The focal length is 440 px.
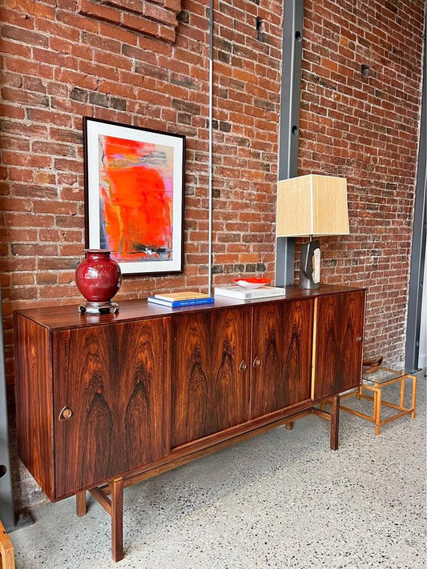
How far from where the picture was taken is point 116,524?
202 centimetres

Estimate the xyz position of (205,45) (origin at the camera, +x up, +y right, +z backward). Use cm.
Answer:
(155, -5, -284)

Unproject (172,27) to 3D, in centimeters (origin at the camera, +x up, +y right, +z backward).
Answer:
(154, -24, -262)

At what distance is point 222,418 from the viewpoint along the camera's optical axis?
7.83 ft

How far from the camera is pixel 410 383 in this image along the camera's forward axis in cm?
459

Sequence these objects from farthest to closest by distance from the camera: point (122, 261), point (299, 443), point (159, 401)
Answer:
point (299, 443)
point (122, 261)
point (159, 401)

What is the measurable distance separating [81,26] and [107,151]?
2.07 ft

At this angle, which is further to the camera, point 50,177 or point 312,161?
point 312,161

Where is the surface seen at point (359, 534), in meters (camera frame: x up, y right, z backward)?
(-1.27, 0.74, -2.23)

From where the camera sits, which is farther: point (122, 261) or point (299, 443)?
point (299, 443)

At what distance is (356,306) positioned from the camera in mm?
3131

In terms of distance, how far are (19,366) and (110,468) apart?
0.65 m

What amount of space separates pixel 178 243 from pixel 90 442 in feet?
4.48

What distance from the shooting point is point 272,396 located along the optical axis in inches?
104

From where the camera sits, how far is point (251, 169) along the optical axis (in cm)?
323

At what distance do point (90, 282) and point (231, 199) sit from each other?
1.44 m

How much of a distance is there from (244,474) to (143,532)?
0.78 metres

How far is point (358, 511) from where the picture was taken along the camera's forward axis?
7.91 ft

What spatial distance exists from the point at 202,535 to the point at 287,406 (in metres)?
0.90

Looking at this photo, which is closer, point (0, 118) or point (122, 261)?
point (0, 118)

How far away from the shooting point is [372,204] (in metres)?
4.37

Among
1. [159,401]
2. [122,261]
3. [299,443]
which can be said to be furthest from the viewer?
[299,443]

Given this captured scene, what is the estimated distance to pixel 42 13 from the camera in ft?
7.08
